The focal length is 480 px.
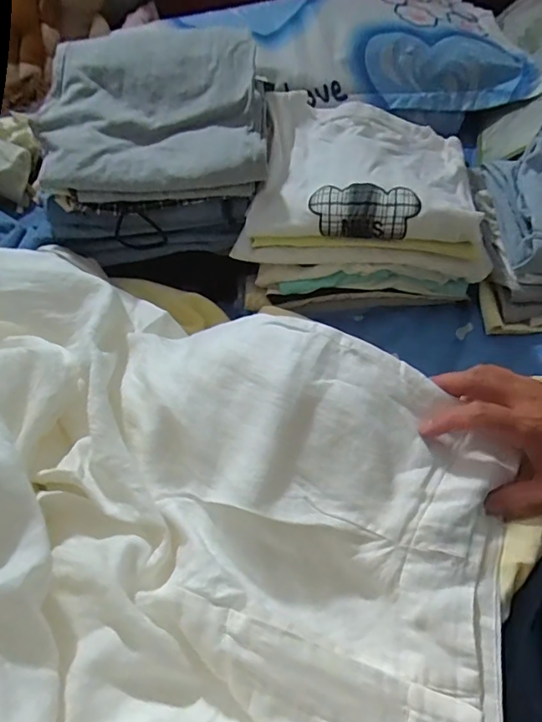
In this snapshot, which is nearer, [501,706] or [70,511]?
[501,706]

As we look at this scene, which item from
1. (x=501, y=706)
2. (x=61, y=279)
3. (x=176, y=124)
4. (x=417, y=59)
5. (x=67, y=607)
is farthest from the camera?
(x=417, y=59)

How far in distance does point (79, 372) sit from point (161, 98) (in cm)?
34.2

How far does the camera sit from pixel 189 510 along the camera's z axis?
39.1 cm

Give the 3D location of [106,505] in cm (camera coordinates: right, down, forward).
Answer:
(-13.2, 11.6, 38.7)

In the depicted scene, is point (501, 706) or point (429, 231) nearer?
point (501, 706)

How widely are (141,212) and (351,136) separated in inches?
10.41

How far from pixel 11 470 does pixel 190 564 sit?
148 mm

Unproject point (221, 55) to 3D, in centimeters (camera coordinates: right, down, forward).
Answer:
(-5.9, -36.1, 56.8)

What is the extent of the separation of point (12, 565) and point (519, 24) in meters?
1.062

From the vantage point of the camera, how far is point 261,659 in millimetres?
314

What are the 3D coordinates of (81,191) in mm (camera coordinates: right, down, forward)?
(-212, -189, 538)

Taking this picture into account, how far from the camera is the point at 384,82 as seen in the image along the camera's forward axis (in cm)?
76.4

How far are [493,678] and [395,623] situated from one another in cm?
6.3

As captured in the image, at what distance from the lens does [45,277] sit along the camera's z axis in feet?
1.603

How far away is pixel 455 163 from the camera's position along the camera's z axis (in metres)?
0.593

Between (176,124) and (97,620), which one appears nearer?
(97,620)

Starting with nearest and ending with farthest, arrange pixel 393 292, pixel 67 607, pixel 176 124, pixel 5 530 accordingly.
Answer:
pixel 5 530
pixel 67 607
pixel 176 124
pixel 393 292

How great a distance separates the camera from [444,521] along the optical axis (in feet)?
1.088

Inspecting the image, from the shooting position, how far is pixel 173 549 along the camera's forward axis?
37.8 cm

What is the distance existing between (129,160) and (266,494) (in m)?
0.402

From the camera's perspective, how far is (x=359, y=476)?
35.6 cm

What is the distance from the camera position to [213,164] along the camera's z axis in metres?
0.521
